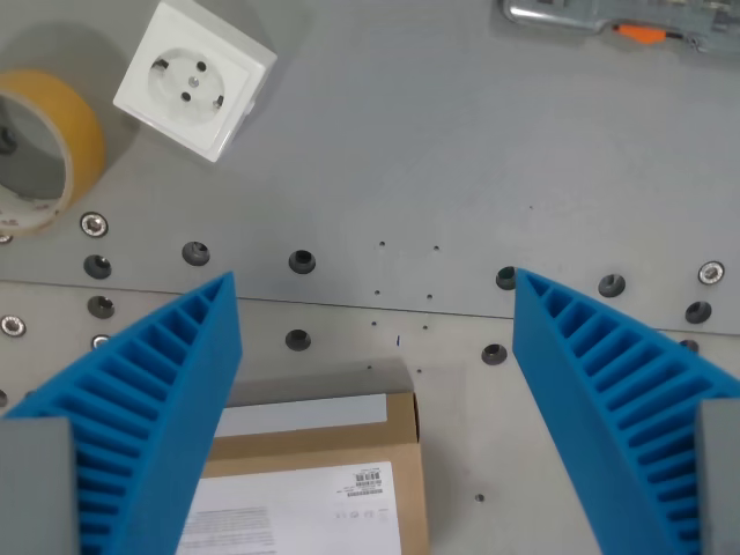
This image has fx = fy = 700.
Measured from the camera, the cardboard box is 18.2 inches away.
